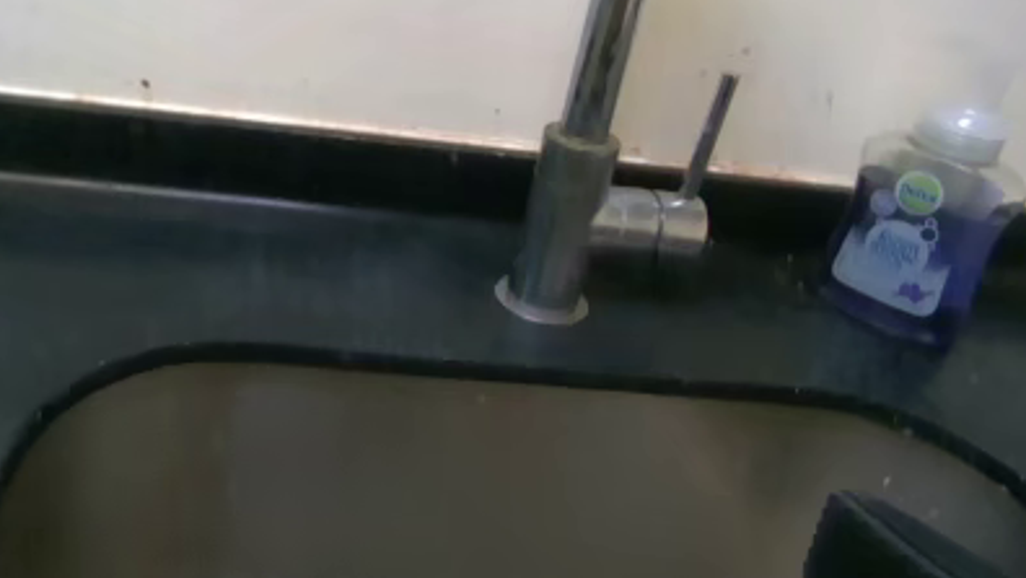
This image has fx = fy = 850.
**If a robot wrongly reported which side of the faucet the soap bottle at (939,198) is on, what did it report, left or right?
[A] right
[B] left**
B

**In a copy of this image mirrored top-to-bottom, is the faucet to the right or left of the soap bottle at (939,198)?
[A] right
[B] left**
B

